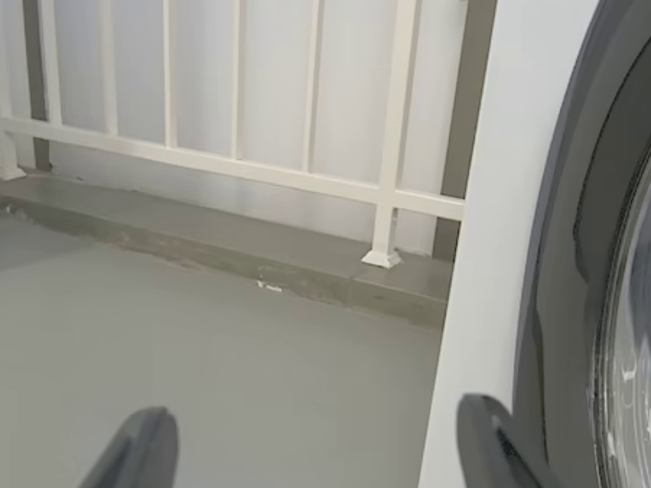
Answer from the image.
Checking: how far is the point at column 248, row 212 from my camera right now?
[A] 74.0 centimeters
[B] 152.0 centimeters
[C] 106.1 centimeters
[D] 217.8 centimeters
[B] 152.0 centimeters
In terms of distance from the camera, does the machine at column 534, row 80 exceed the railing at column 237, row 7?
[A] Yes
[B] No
[B] No
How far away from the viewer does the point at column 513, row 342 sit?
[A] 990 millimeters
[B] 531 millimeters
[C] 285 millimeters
[B] 531 millimeters
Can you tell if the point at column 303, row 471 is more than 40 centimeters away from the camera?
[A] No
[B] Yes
[B] Yes
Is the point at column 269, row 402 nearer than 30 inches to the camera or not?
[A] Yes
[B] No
[B] No
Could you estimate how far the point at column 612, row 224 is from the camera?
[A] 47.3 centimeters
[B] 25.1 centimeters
[A] 47.3 centimeters
